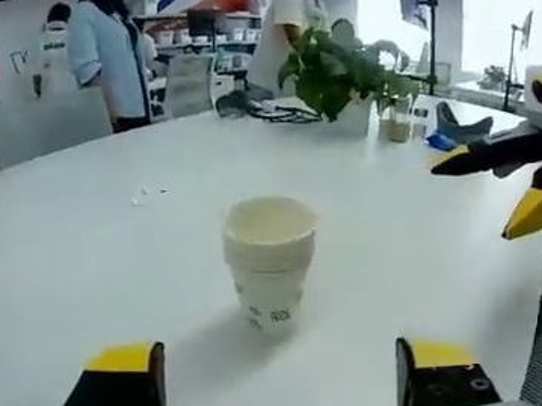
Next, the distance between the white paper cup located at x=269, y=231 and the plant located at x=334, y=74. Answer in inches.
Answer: 24.2 inches.
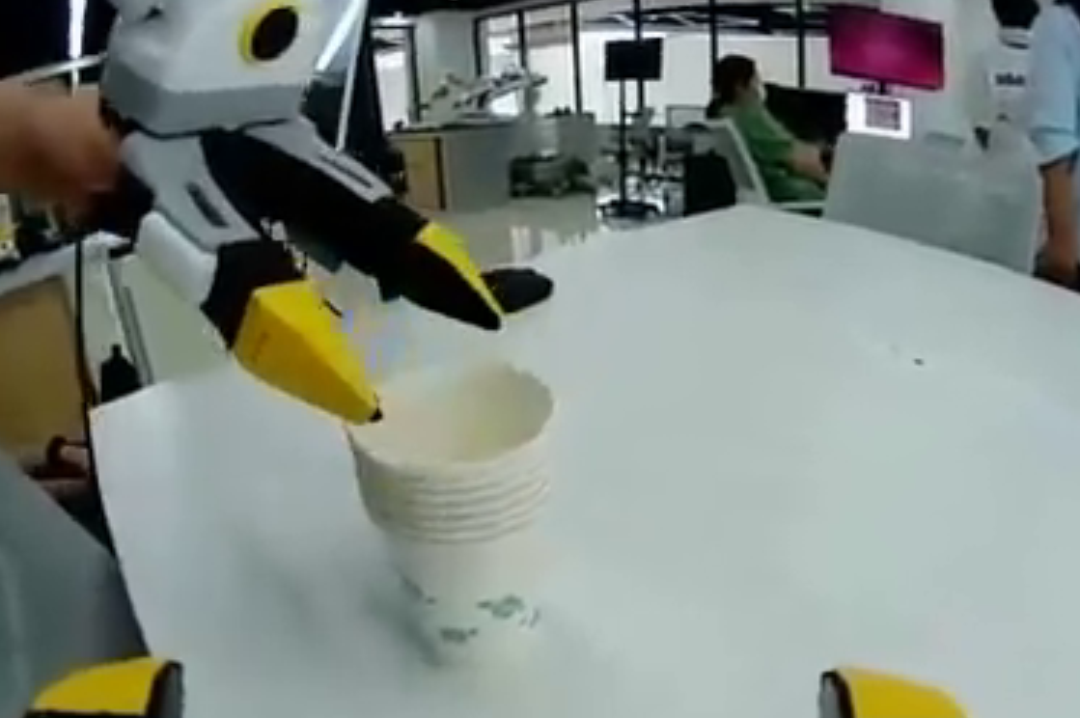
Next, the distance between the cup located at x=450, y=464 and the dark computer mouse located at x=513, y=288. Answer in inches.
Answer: 18.6 inches.
